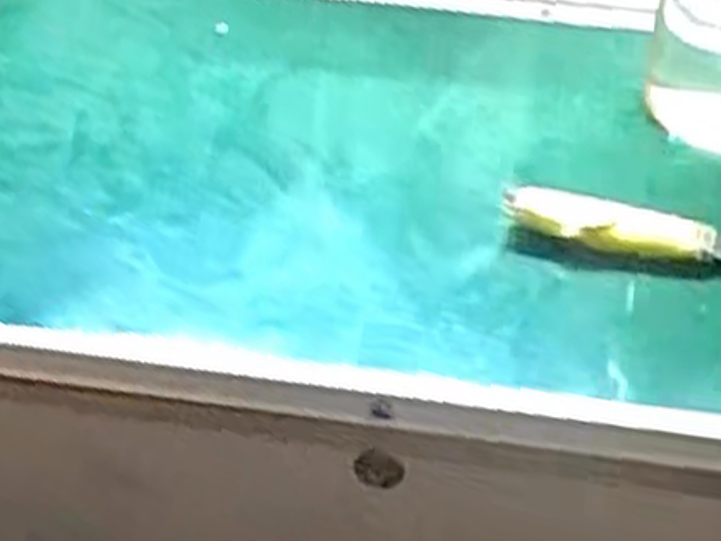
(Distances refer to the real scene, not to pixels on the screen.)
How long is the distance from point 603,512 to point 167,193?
0.237 meters

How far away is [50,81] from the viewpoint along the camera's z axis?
0.681 metres

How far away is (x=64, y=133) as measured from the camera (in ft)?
2.077

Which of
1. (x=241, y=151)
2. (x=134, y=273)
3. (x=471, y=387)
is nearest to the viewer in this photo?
(x=471, y=387)

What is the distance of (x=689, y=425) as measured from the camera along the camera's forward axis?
0.472 m

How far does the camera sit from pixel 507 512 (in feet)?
1.770

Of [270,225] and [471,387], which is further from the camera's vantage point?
[270,225]

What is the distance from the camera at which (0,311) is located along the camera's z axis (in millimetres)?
521

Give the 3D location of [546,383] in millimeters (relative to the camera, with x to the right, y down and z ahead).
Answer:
(69, 42, 482)

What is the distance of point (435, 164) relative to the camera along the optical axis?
0.620 metres

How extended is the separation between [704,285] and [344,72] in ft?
0.811

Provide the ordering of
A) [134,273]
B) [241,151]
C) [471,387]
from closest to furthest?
[471,387] < [134,273] < [241,151]

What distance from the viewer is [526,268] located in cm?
53.6

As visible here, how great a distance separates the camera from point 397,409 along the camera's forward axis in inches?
18.78

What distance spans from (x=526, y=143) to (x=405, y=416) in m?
0.190

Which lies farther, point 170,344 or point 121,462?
point 121,462

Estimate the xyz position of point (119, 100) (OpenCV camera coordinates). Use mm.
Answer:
(-121, -85, 651)

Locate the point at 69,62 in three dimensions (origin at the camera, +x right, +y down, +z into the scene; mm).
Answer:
(-156, -112, 697)

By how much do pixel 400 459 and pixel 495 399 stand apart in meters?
0.066

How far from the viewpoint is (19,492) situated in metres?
0.599

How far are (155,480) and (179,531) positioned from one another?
0.031 metres

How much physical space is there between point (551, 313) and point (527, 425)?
2.47 inches

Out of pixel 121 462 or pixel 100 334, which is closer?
pixel 100 334
